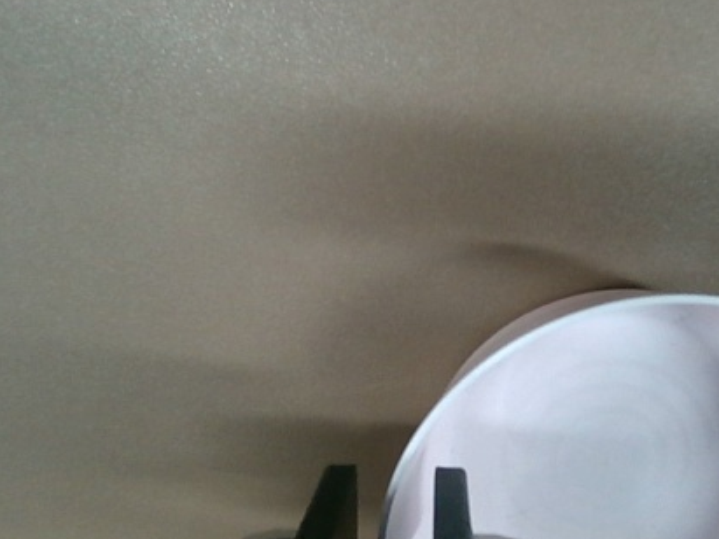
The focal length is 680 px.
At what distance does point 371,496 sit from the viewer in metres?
0.19

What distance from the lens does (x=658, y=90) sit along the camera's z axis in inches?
6.12

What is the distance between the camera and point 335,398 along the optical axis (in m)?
0.18

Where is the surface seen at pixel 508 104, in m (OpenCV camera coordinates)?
(0.036, -0.040, 0.160)

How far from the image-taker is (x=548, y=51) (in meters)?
0.16

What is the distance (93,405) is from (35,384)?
0.052 ft

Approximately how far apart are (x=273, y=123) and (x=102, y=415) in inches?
3.60

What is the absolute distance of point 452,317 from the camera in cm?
17.4

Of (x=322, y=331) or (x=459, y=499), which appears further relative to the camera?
(x=322, y=331)

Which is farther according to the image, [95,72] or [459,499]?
[95,72]

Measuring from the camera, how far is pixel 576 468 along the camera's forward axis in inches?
7.02

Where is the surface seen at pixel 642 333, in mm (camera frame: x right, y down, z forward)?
(73, 16, 167)

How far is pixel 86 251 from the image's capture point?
17.9cm

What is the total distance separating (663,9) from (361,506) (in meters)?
0.15

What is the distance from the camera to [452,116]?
16.2cm

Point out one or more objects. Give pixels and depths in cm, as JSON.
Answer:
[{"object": "pink bowl", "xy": [695, 464], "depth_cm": 17.5}]

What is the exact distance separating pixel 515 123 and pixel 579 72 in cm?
1.9
